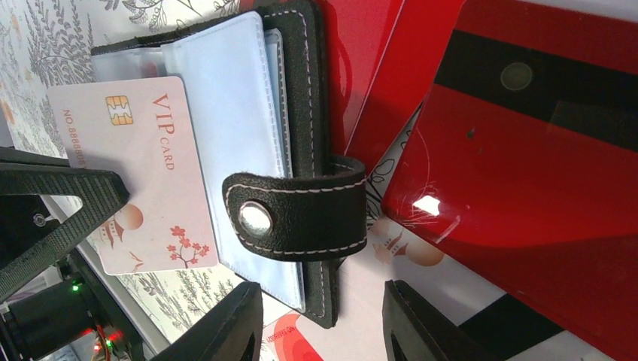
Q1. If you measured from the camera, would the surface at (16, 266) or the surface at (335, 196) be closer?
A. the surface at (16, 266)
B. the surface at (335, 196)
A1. B.

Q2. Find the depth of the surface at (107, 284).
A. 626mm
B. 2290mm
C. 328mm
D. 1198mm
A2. C.

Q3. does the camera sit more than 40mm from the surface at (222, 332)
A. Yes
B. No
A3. A.

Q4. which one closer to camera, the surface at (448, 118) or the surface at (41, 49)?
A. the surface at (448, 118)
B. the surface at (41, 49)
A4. A.

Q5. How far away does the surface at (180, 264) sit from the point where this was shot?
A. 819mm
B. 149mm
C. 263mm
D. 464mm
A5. B.

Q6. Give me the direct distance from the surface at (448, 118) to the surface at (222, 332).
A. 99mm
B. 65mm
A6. B.

